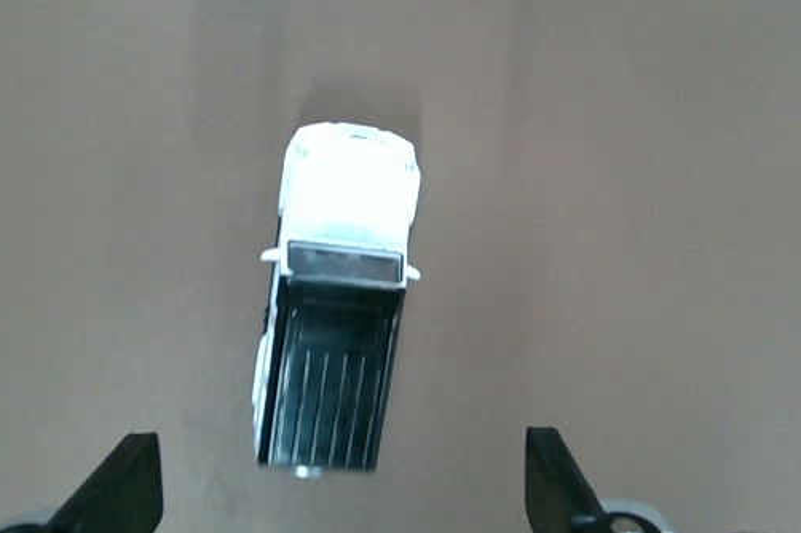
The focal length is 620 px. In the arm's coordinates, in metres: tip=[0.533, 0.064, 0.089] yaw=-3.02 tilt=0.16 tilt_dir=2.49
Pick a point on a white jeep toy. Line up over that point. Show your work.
White jeep toy: at (335, 302)
Where the gripper would land: (337, 361)
Offset right in the image ≈ 0.001 m
Offset up in the image ≈ 0.021 m
Image right, in the arm's axes = (cos(yaw), sin(yaw)) = (cos(-3.02), sin(-3.02)) = (-0.993, -0.121)
Image up, in the arm's axes = (-sin(yaw), cos(yaw)) = (0.121, -0.993)
Move = offset right × image right + offset up × image up = 0.001 × (-0.993, -0.121) + 0.021 × (0.121, -0.993) = (0.002, -0.021) m
Target = tip + move = (0.533, 0.064) + (0.002, -0.021) = (0.535, 0.043) m
Distance to move = √(0.002² + (-0.021)²) = 0.021 m
Already lined up (within 0.02 m)? 0.021 ≥ 0.02, so no
